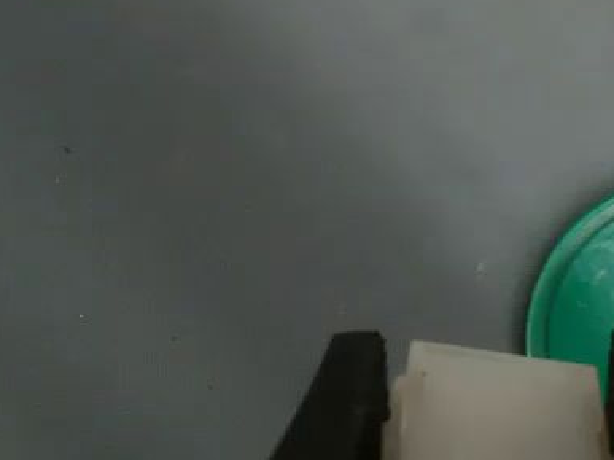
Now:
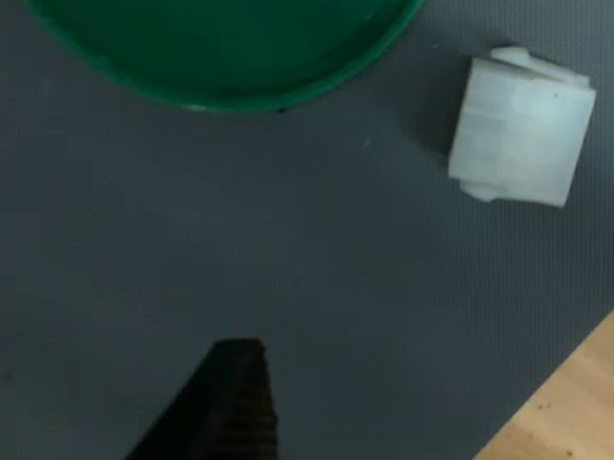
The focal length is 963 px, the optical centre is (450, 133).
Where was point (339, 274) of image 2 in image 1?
out of view
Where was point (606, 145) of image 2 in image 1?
out of view
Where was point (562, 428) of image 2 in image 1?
out of view
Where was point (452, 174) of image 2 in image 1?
out of view
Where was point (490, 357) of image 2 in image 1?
out of view
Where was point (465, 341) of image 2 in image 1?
out of view
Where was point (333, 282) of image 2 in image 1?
out of view
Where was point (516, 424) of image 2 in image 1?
out of view
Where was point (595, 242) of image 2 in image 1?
out of view
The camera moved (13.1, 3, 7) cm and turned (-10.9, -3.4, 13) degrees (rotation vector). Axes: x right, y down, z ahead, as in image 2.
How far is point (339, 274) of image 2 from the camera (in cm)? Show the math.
Match in image 1: out of view, so can't triangulate
Estimated depth ~ 21.2 cm
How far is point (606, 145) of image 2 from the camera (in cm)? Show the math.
Match in image 1: out of view, so can't triangulate
Estimated depth ~ 20.1 cm
